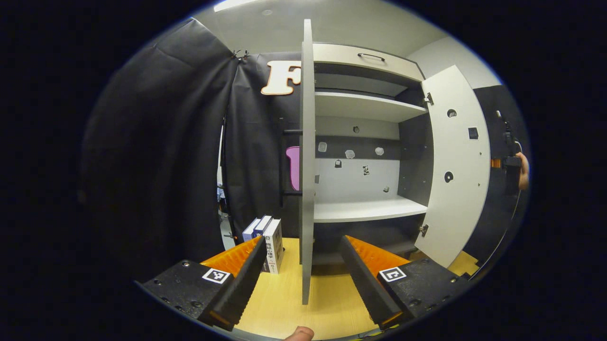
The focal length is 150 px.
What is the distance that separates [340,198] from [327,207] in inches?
6.11

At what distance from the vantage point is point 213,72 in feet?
1.62

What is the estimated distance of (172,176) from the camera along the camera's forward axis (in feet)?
1.49

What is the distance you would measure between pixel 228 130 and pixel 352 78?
66.6cm

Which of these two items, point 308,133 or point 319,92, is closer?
point 308,133

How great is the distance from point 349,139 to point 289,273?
2.458 ft

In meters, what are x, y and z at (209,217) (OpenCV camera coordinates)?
(-0.474, 0.258, 0.636)

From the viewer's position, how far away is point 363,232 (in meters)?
0.65

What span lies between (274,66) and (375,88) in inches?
23.04

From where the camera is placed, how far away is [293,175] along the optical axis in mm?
749

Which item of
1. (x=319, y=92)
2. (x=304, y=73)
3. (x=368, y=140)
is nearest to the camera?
(x=304, y=73)

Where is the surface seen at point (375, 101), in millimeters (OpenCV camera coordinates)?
(251, -281, 425)

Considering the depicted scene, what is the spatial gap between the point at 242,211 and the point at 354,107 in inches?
31.22

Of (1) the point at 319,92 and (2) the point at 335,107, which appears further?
(2) the point at 335,107

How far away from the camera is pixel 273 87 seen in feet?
2.27

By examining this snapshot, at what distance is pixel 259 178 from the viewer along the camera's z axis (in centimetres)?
76.3

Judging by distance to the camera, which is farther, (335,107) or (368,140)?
(368,140)

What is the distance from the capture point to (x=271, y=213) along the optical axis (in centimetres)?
79.1

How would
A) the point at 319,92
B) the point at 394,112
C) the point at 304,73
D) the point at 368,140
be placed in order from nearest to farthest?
the point at 304,73
the point at 319,92
the point at 394,112
the point at 368,140

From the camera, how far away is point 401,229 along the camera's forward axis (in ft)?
1.88

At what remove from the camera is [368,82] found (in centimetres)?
52.3

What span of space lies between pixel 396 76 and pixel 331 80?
0.29 meters

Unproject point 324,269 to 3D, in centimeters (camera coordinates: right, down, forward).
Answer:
(9.2, 47.0, 52.0)
